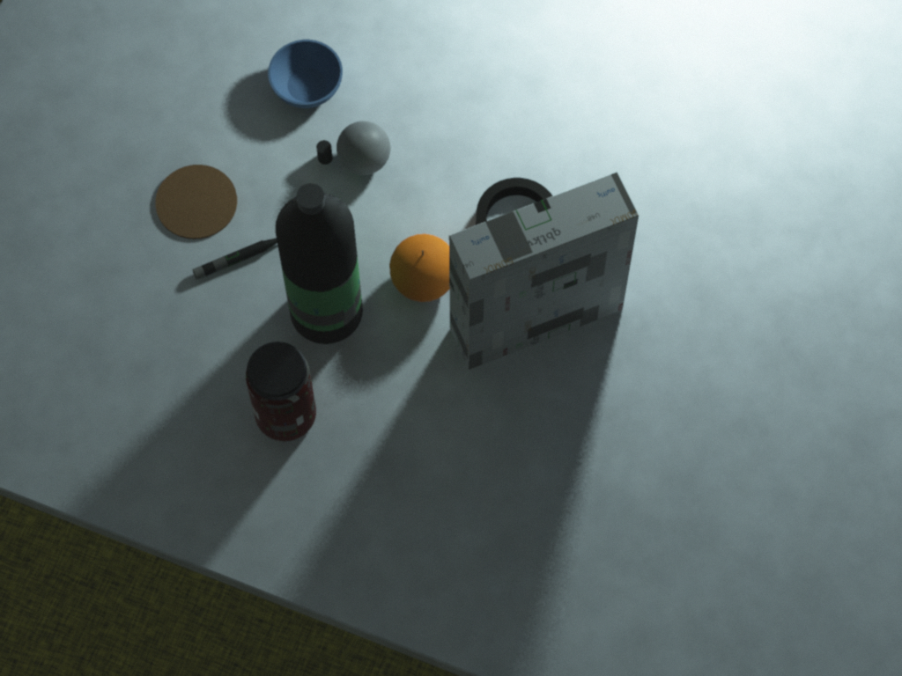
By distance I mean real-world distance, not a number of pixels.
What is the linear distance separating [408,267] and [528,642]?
1.519 feet

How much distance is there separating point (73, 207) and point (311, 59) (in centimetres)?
35.2

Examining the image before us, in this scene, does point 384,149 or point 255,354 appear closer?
point 255,354

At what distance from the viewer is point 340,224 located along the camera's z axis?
7.907 feet

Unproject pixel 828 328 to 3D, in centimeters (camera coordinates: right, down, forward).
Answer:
(45.4, -1.1, 263.9)

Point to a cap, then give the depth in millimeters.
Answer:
[324,152], 2699 millimeters

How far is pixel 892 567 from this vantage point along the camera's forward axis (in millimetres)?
2524

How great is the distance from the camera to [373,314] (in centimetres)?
264.8

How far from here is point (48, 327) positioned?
2643mm

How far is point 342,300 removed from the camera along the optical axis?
8.311 ft

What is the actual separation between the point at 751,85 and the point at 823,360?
1.246ft

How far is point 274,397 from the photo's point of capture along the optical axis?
8.056ft

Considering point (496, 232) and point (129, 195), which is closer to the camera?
point (496, 232)

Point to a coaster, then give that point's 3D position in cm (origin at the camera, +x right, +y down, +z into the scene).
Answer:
(195, 202), at (-31.4, -16.8, 270.3)

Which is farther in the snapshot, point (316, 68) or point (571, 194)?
point (316, 68)

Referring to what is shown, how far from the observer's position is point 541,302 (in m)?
2.520

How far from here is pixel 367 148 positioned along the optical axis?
8.743 ft

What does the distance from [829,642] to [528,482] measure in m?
0.390

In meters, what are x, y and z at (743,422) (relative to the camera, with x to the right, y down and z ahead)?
(0.345, 0.100, 2.592)
